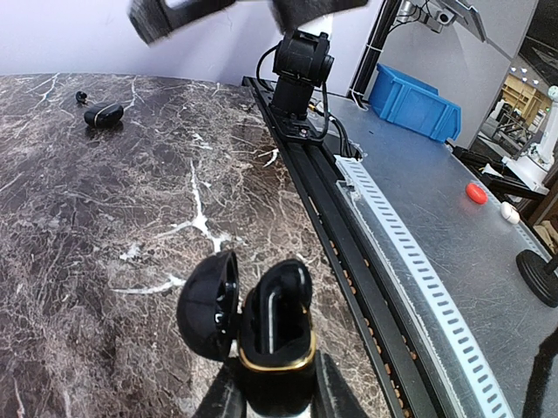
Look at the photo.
[request] Distance of the surface at x=288, y=68 from the lens?
[a] 0.829 metres [b] 0.418 metres
[reply] b
[request] In this image, is the surface at x=10, y=198 over 0.1 metres away from the camera?
[a] No [b] Yes
[reply] b
[request] i need the depth for the surface at x=402, y=51
[a] 0.352 metres [b] 0.229 metres [c] 0.830 metres [d] 0.540 metres
[reply] c
[request] between the surface at x=180, y=247 and the surface at x=263, y=81 which is further from camera
[a] the surface at x=180, y=247 [b] the surface at x=263, y=81
[reply] b
[request] Please determine whether the surface at x=470, y=146 is closer to the camera than the surface at x=323, y=324.
[a] No [b] Yes
[reply] a
[request] Distance from the surface at x=10, y=198 to the surface at x=288, y=68?
[a] 0.400 metres [b] 0.601 metres [c] 0.266 metres [d] 0.904 metres
[reply] a
[request] Roughly how far is the surface at x=470, y=146 from the surface at x=323, y=324 in the actual scene?
[a] 0.725 metres [b] 2.911 metres [c] 1.453 metres
[reply] c
